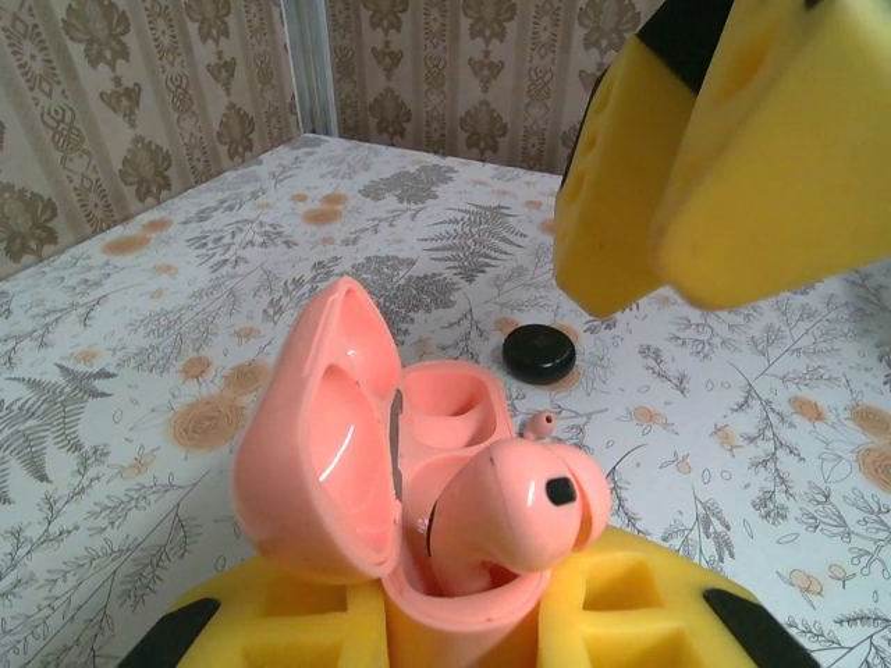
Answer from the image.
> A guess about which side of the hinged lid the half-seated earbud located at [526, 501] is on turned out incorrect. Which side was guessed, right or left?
left
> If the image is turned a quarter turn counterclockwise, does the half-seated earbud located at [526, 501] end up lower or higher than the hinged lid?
higher
